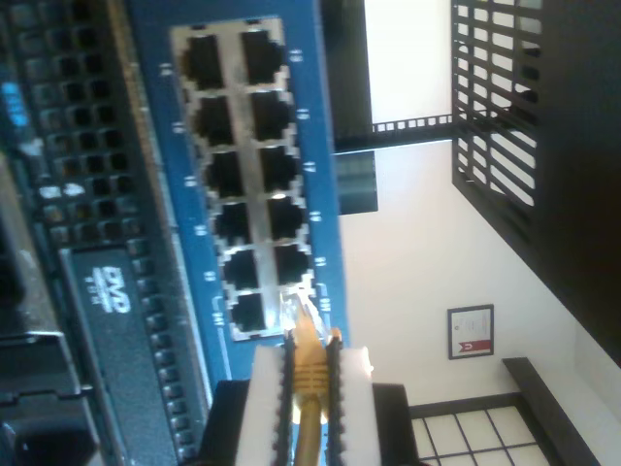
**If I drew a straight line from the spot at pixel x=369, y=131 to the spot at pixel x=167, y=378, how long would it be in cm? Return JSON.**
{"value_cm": 76.8}

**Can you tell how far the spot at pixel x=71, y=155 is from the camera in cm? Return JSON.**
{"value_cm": 13.8}

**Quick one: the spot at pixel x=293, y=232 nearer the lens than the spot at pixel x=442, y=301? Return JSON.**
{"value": true}

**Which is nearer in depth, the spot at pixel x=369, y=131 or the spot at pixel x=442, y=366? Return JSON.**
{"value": "spot at pixel x=369, y=131"}

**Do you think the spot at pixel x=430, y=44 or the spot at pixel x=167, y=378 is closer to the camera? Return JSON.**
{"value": "spot at pixel x=167, y=378"}

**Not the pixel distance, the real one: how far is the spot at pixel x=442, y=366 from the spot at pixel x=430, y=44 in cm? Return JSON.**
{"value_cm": 210.7}

